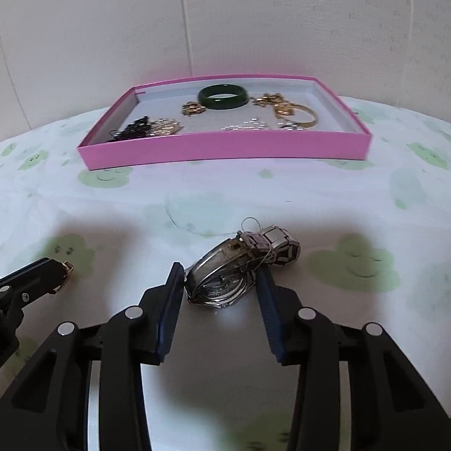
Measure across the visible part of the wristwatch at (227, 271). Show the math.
Physical size ≈ 6.5 cm
Endpoints: (188, 299), (286, 231)
Apparent size = √((286 − 188)² + (299 − 231)²) = 119 px
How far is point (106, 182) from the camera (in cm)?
20.2
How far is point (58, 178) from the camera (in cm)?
22.0
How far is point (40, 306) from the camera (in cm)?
12.1
